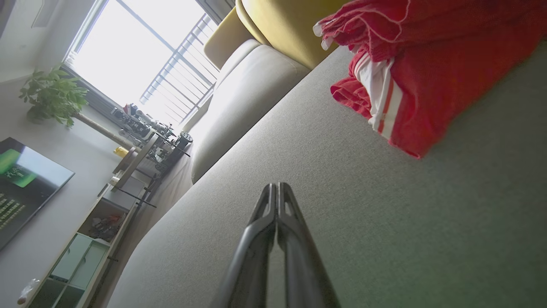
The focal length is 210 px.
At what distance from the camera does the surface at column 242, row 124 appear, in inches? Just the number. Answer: 25.8
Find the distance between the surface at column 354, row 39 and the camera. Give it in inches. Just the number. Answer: 8.8
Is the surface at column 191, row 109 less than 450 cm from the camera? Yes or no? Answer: yes
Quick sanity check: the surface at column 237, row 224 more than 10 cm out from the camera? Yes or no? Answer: yes
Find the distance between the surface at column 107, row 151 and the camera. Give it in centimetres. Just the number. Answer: 266.0
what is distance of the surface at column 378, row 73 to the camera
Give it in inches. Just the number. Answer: 8.5
